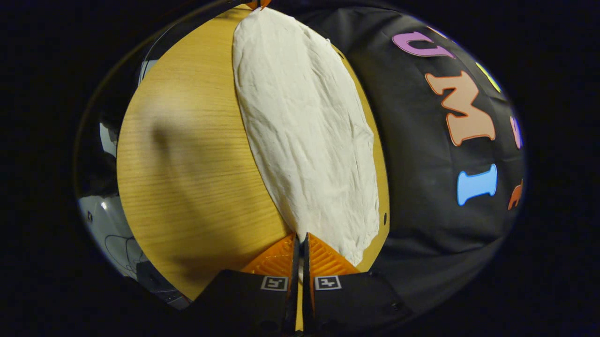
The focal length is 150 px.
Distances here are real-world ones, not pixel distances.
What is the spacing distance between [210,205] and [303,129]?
0.416 ft

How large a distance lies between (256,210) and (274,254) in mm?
43

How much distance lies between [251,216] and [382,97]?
29.62 inches

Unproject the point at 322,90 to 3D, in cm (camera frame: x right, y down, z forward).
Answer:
(3.6, -15.6, 21.4)

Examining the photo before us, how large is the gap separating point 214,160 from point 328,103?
203 millimetres

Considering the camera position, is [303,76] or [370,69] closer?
[303,76]

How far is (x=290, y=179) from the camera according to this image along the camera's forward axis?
13.3 cm

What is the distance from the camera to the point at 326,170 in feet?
0.609

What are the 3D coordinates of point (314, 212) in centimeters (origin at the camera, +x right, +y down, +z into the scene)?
(1.4, 4.8, 15.3)

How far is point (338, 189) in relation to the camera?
19.9 cm

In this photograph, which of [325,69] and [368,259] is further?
[368,259]

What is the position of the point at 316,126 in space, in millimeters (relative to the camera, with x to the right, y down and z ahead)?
(21, -68, 187)

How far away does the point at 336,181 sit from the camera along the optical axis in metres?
0.198

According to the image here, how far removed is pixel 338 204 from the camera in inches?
7.66

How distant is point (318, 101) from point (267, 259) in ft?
0.755

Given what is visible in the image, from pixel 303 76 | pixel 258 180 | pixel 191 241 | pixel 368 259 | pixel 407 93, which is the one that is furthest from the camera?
pixel 407 93

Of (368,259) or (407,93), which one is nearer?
(368,259)

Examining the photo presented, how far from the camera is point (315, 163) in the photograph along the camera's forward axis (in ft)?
0.549

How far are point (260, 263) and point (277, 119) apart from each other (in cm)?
13.4

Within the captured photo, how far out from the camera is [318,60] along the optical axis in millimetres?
214

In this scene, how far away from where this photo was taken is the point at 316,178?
16.5cm

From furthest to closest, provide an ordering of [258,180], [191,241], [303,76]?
1. [303,76]
2. [258,180]
3. [191,241]

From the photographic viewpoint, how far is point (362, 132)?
332 millimetres
